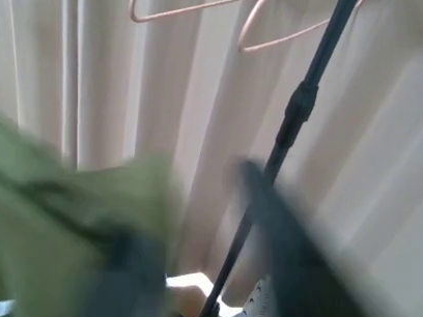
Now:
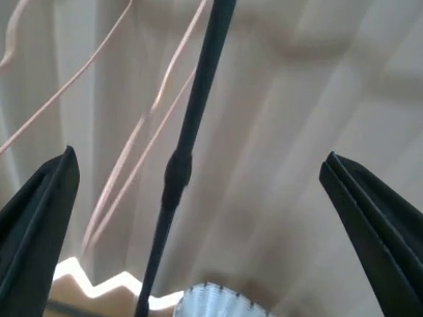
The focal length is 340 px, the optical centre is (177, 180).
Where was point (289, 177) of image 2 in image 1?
[398, 178]
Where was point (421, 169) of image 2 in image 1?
out of view
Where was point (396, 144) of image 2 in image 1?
out of view
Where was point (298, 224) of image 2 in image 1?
[400, 243]
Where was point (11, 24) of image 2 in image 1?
out of view
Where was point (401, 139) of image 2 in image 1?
out of view
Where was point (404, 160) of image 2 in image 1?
out of view
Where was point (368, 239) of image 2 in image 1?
on the gripper
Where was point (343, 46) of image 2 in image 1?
out of view
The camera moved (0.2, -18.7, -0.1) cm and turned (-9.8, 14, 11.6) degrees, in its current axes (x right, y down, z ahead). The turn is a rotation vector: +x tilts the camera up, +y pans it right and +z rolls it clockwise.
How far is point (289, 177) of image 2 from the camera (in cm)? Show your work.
Match in image 1: (398, 178)
Lens distortion: small
Corrected for the turn = (398, 178) rotated by (9.8, -14, -11.6) degrees = (288, 90)
Shift in y = 90 - 177 = -87 px
Pixels from centre = 90 - 180 = -90 px
Depth = (focal length * move down - pixels from centre * move ahead) / shift = (340 * (-18.7) - (-90) * (-0.1)) / (-87) = (-6358 - 9) / (-87) = -6367 / (-87) = 73.2 cm
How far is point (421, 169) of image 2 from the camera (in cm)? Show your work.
Match in image 1: out of view, so can't triangulate
Estimated depth: about 69.0 cm
